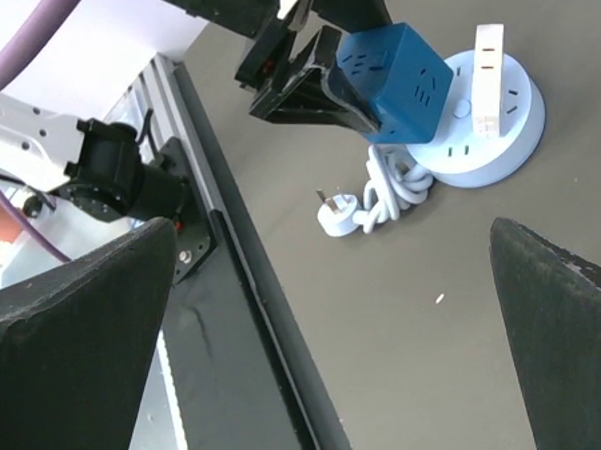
- Pulling the round power strip toward the side edge of the photo it's closest to: right or left?
- right
- Sweeping upward from the bottom border of the picture, would the blue cube socket be reached before the round power strip?
- no
